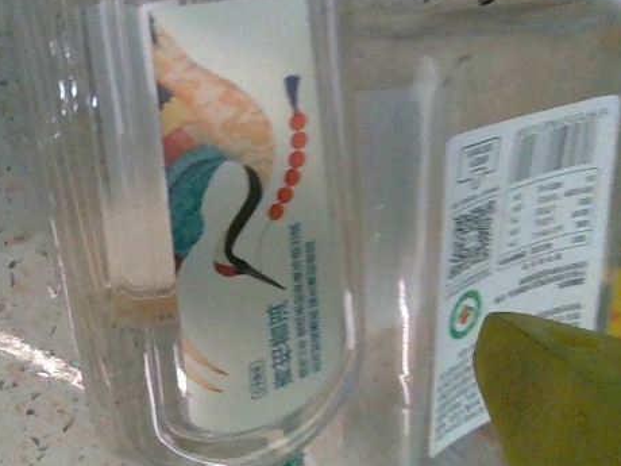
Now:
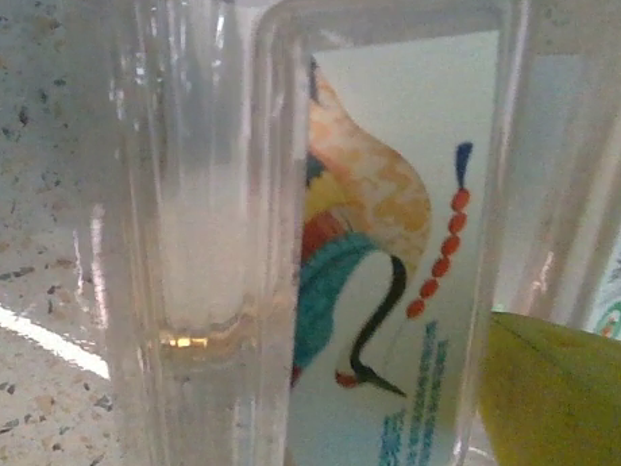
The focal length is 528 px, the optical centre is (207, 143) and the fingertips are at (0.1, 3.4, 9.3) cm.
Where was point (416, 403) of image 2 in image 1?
[295, 296]
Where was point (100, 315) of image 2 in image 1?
[60, 285]
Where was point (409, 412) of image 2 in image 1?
[291, 304]
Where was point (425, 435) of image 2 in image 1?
[312, 327]
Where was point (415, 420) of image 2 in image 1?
[298, 312]
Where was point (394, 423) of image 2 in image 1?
[279, 313]
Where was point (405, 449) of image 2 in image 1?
[294, 338]
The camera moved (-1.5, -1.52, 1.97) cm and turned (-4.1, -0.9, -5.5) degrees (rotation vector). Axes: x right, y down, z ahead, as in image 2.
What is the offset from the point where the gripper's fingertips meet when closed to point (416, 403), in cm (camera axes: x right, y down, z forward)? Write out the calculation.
In image 1: (295, 296)
Lens distortion: small
Without the rotation = (295, 296) rotated by (4.1, 0.9, 5.5) degrees = (289, 264)
Shift in y = 264 − 403 = -139 px
Pixels from centre = 264 − 143 = 121 px
Depth = (focal length × move down − pixels from centre × move ahead) / shift = (528 × (-1.52) − 121 × 1.97) / (-139) = (-802.56 − 238.37) / (-139) = -1040.93 / (-139) = 7.5 cm
Right of the camera = (x − centre x) × depth / focal length = (416 − 207) × 7.5 / 528 = 3.0 cm
Down from the camera = (y − centre y) × depth / focal length = (403 − 143) × 7.5 / 528 = 3.7 cm
From the fingertips = (right, down, depth) − fingertips = (3.0, 3.7, 7.5) − (0.1, 3.4, 9.3) = (2.9, 0.3, -1.8) cm
Would closing now pinch that exact spot? maybe
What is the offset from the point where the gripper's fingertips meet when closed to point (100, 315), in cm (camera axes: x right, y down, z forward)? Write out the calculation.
In image 1: (60, 285)
Lens distortion: small
Without the rotation = (60, 285) rotated by (4.1, 0.9, 5.5) degrees = (60, 231)
Shift in y = 231 − 315 = -84 px
Pixels from centre = 231 − 143 = 88 px
Depth = (focal length × move down − pixels from centre × move ahead) / shift = (528 × (-1.52) − 88 × 1.97) / (-84) = (-802.56 − 173.36) / (-84) = -975.92 / (-84) = 11.6 cm
Right of the camera = (x − centre x) × depth / focal length = (100 − 207) × 11.6 / 528 = -2.4 cm
Down from the camera = (y − centre y) × depth / focal length = (315 − 143) × 11.6 / 528 = 3.8 cm
From the fingertips = (right, down, depth) − fingertips = (-2.4, 3.8, 11.6) − (0.1, 3.4, 9.3) = (-2.5, 0.4, 2.3) cm
Would closing now pinch that exact spot? no
